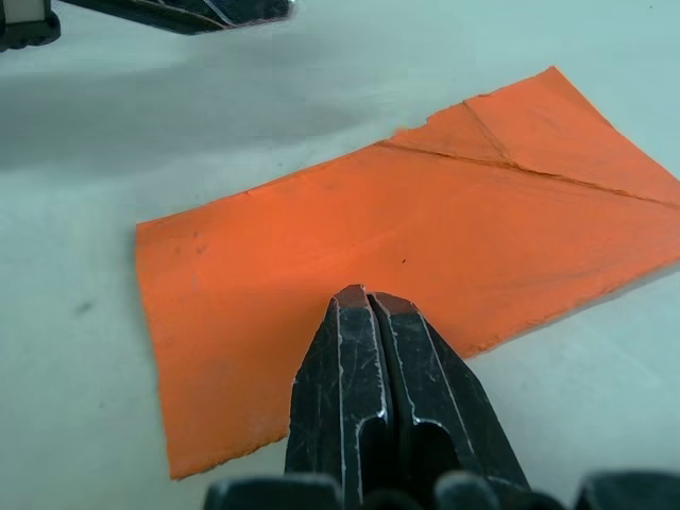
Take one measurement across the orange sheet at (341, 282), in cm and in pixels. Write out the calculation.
Actual span ≈ 15.7 cm
Endpoints: (155, 353), (655, 163)
Apparent span = √((655 − 155)² + (353 − 163)²) = 535 px
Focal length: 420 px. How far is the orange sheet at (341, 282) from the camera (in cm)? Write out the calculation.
Depth = focal length × actual span / apparent span = 420 × 15.7 / 535 = 12.3 cm
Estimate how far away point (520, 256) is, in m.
0.11
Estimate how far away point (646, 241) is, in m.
0.11
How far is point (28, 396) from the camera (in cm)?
10.1
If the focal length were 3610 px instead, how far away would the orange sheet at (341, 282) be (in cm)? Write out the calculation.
Depth = focal length × actual span / apparent span = 3610 × 15.7 / 535 = 105.9 cm
